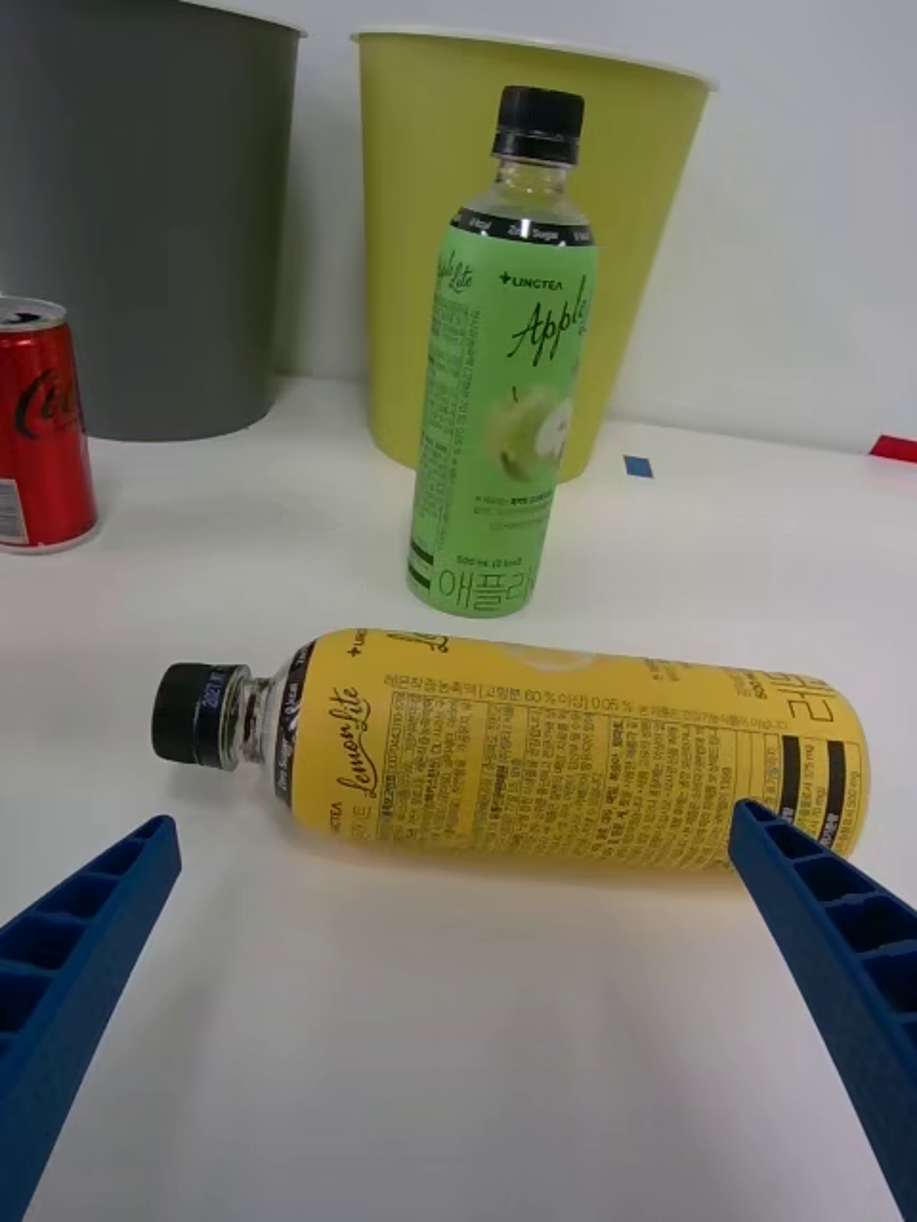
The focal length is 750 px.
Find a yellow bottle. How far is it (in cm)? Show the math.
Pixel: (402, 739)
Edge pixels: (153, 712), (865, 791)
Size in the image = √((865 - 153)² + (791 - 712)²) = 716 px
Real size ≈ 20.4 cm
Distance = focal length · real size / size in the image = 750 · 20.4 / 716 = 21.4 cm
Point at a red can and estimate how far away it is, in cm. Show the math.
Pixel: (46, 482)
Edge pixels: (48, 302), (48, 548)
Size in the image = 548 - 302 = 246 px
Real size ≈ 11.2 cm
Distance = focal length · real size / size in the image = 750 · 11.2 / 246 = 34.1 cm
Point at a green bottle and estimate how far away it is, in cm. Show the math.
Pixel: (514, 287)
Edge pixels: (473, 616), (539, 89)
Size in the image = √((539 - 473)² + (616 - 89)²) = 531 px
Real size ≈ 20.6 cm
Distance = focal length · real size / size in the image = 750 · 20.6 / 531 = 29.1 cm
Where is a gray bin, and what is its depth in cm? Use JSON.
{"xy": [148, 176], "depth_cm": 39.8}
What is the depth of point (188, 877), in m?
0.219
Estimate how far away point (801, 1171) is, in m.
0.174
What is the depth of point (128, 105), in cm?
37.6
